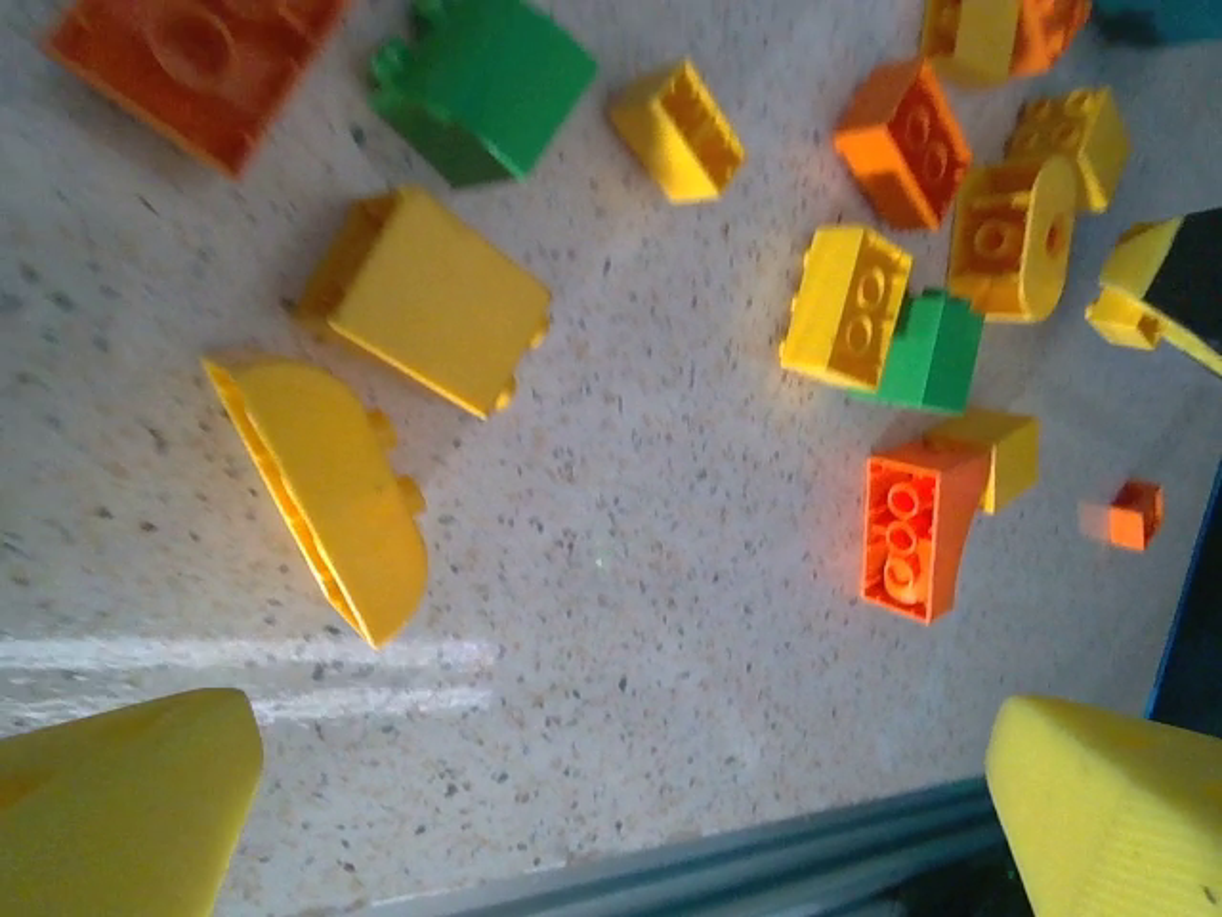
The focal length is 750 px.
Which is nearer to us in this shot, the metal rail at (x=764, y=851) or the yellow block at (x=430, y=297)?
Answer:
The yellow block is closest.
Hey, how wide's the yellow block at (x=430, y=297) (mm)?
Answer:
Something like 32 mm.
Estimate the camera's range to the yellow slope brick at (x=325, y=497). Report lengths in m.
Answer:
It's roughly 0.141 m from the lens.
